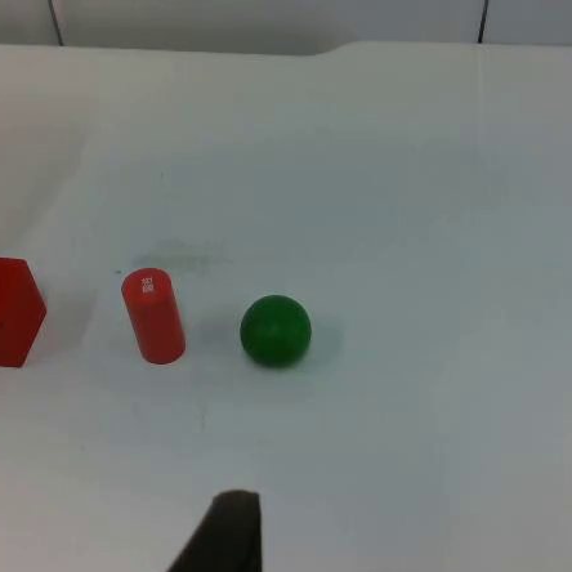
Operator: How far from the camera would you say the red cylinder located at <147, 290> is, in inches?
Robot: 17.6 inches.
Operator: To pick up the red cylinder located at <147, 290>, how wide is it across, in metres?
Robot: 0.027 metres.
